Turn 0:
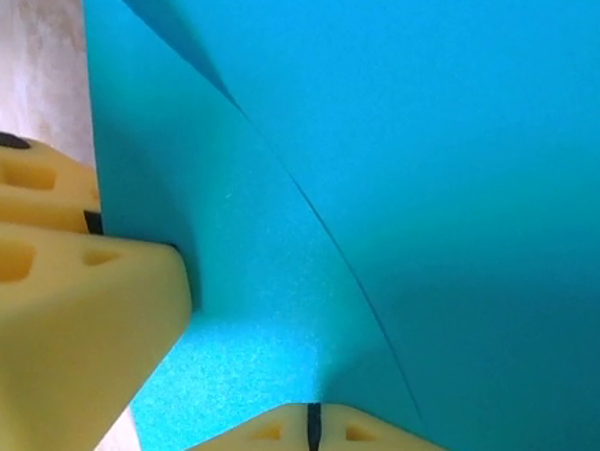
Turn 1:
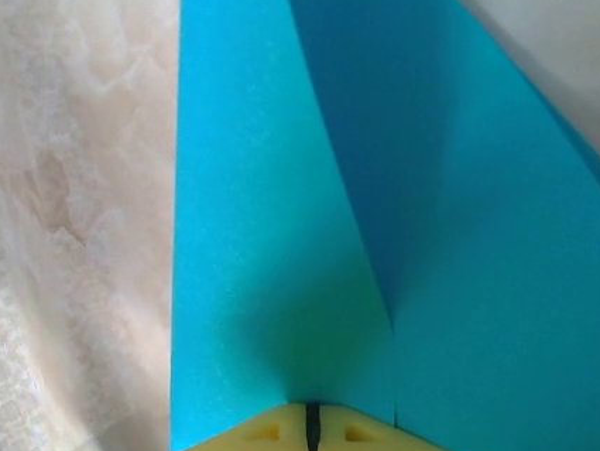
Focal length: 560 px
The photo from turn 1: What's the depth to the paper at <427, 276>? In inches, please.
2.7 inches.
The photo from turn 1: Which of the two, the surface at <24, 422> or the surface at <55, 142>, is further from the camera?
The surface at <24, 422>.
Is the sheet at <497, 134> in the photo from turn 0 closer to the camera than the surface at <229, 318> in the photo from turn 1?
Yes.
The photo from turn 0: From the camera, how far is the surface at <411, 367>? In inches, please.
2.9 inches.
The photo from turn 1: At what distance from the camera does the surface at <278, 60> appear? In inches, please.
2.9 inches.
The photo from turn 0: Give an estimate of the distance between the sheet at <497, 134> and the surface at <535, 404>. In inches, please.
1.2 inches.
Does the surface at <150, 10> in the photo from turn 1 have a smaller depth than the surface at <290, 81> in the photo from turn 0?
No.
